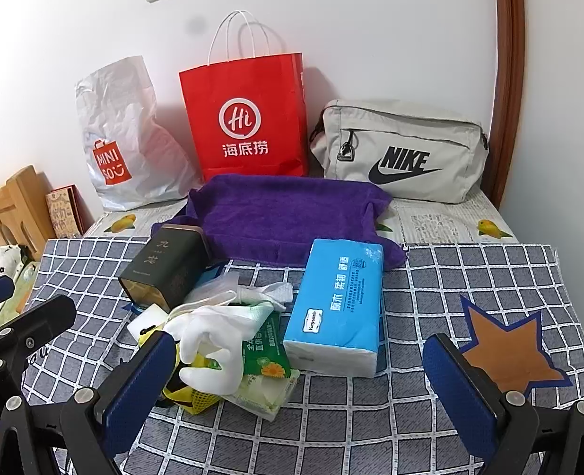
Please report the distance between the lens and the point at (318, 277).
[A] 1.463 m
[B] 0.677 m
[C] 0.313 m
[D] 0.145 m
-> [C]
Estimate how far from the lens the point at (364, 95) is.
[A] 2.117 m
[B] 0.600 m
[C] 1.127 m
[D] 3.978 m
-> [B]
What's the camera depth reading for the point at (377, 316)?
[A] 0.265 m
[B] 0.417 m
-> [A]
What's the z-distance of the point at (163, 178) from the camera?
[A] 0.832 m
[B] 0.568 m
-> [B]
